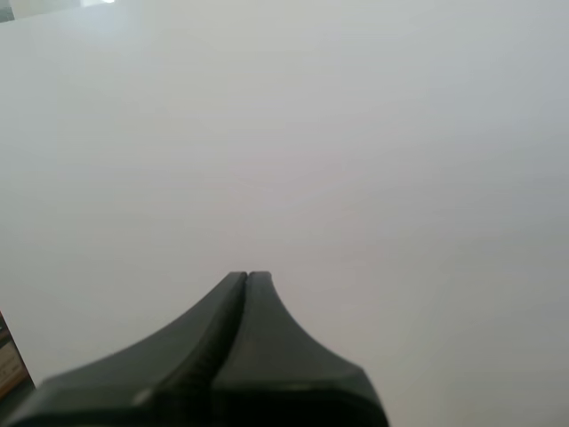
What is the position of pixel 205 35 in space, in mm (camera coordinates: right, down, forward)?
(-85, -177, 343)

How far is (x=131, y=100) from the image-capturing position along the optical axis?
0.372 meters

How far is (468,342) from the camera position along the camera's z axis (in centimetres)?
40.1

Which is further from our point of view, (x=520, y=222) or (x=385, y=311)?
(x=385, y=311)

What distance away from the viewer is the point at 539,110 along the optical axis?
1.050 feet

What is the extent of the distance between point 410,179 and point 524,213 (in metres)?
0.121

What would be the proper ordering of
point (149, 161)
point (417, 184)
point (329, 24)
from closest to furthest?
point (329, 24) < point (417, 184) < point (149, 161)

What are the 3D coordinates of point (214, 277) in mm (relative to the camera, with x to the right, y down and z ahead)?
(-92, 79, 417)

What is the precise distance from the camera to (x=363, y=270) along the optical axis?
1.280 ft

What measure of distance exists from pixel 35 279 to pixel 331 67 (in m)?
0.456

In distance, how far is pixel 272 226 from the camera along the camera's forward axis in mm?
389

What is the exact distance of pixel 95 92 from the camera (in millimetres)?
374

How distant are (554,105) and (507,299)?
0.672ft

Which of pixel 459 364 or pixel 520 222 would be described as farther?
pixel 459 364

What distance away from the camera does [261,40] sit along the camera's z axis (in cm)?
33.8

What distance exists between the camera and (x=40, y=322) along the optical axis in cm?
47.0

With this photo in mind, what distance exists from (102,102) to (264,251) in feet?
0.797

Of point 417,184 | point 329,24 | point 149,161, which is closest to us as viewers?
point 329,24

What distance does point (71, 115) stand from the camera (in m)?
0.385

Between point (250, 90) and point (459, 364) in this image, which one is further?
point (459, 364)

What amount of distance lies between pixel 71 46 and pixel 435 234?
0.437m

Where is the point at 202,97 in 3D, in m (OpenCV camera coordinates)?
(-0.093, -0.121, 0.362)

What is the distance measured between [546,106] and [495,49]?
71 millimetres
